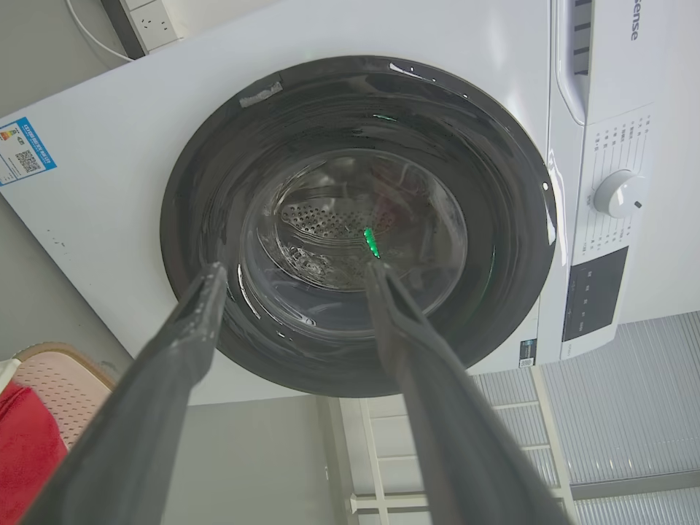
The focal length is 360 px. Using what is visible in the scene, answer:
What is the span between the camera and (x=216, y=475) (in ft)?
2.871

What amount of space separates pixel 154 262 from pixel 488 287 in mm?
481

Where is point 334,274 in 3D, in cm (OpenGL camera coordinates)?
(-2.6, -1.8, -57.3)

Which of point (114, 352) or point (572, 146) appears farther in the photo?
point (114, 352)

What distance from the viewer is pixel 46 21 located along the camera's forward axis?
612 mm

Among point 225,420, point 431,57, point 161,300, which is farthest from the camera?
point 225,420

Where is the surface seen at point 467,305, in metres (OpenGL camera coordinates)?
(0.160, -0.058, -0.521)

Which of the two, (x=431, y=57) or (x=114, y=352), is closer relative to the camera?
(x=431, y=57)

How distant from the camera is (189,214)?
0.433 meters

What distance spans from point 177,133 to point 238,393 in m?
0.508

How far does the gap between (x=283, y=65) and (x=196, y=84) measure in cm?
10.2

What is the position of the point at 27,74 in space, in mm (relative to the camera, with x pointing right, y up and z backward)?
(-584, 343, -553)

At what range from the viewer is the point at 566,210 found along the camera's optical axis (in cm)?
48.4

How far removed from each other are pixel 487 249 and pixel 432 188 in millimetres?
107

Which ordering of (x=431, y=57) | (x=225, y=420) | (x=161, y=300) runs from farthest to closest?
(x=225, y=420)
(x=161, y=300)
(x=431, y=57)

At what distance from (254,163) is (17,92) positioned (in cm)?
51.1

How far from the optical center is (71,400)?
18.00 inches

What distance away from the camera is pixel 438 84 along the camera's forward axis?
0.358 meters

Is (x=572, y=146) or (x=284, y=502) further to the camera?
(x=284, y=502)

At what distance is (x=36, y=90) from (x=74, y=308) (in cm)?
41.0

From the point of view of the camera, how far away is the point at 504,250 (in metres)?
0.470

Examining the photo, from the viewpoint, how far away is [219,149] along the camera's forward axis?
0.387 metres

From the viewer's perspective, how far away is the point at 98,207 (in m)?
0.465
